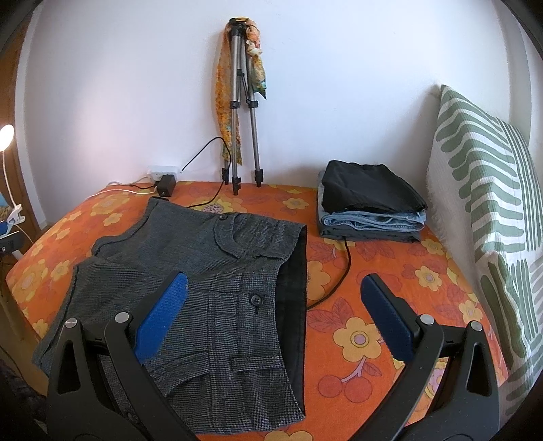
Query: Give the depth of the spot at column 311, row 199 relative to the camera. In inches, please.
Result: 22.1
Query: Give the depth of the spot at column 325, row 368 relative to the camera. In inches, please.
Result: 7.8
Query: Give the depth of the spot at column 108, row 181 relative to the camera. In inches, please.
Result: 27.3
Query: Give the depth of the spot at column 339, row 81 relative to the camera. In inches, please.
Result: 18.2
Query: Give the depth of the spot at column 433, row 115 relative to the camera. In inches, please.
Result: 17.8
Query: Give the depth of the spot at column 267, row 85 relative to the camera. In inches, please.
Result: 19.4
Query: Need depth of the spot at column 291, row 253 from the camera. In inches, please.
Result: 14.1
